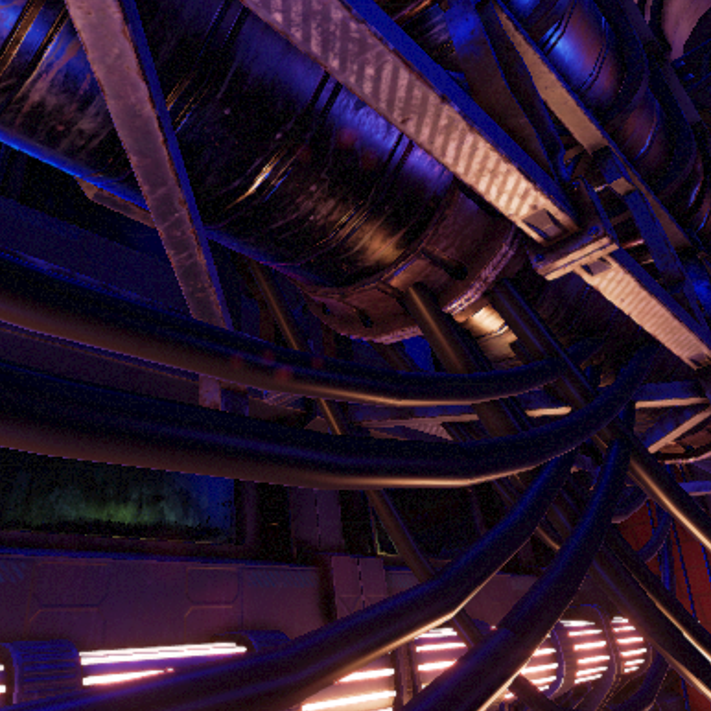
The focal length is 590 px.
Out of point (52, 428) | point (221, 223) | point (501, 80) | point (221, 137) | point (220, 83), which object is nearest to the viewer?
point (52, 428)

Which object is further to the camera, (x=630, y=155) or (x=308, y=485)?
(x=630, y=155)

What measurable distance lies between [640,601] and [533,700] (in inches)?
45.8

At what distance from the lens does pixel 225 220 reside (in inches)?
99.4

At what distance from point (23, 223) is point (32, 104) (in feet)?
12.7

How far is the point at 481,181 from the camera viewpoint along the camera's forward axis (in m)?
2.30

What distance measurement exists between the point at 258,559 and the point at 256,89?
5.56 metres

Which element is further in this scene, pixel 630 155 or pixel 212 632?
pixel 630 155

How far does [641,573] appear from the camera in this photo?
443cm

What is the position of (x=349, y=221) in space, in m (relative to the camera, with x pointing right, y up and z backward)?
(-0.04, 0.63, -2.68)

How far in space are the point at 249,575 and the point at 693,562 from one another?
453 inches

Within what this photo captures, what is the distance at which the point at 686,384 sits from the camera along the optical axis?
4.47 meters

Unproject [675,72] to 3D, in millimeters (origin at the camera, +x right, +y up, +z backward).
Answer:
(4087, 3669, -7460)

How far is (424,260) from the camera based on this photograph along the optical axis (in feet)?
9.72

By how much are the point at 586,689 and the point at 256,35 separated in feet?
34.4

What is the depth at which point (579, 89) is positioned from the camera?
5362 millimetres

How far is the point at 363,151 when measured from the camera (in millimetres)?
2469

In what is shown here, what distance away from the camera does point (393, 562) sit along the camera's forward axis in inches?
328

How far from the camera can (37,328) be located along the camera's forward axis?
120 centimetres

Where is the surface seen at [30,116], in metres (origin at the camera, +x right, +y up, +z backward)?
(-1.13, 0.83, -1.88)

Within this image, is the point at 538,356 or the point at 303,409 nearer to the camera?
the point at 538,356

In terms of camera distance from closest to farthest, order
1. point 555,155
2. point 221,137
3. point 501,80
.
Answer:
1. point 221,137
2. point 501,80
3. point 555,155

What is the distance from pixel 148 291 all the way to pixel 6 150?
1970 millimetres
